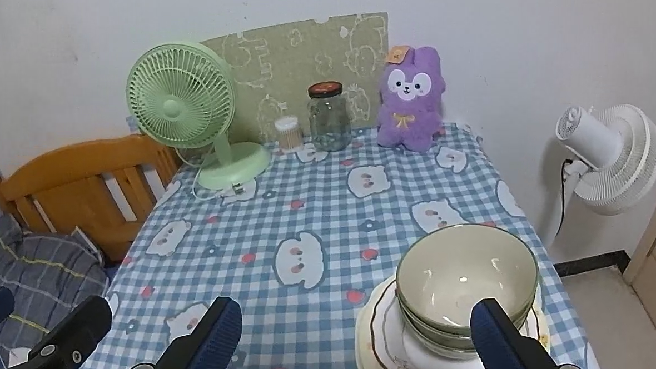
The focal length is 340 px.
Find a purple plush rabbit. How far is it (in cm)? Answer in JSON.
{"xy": [412, 89], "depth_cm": 65.1}
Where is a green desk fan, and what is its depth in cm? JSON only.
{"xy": [180, 91], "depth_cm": 49.2}
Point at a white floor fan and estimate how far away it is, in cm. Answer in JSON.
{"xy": [615, 146], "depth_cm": 61.1}
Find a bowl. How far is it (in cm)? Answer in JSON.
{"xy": [455, 267], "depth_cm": 32.0}
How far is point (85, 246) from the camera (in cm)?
89.2
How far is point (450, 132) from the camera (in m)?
0.750
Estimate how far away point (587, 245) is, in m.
1.134
